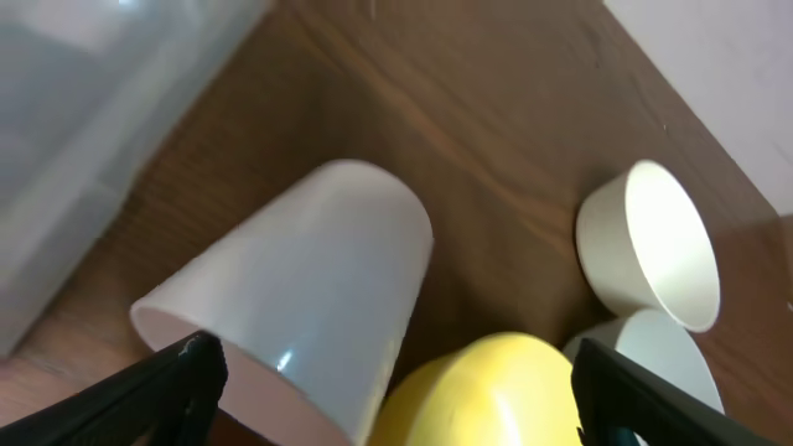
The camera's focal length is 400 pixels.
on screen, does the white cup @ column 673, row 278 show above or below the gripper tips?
The white cup @ column 673, row 278 appears above the gripper tips in the photo.
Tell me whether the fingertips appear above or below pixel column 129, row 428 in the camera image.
The fingertips appear above pixel column 129, row 428 in the camera image.
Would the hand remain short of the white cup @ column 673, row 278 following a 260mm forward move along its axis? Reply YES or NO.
NO
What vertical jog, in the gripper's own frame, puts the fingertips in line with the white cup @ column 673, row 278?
It's 0.098m down.
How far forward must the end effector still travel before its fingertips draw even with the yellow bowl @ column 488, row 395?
The yellow bowl @ column 488, row 395: 0.078m.
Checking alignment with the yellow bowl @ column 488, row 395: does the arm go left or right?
I'd say right.
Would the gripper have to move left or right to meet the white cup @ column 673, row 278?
Right!
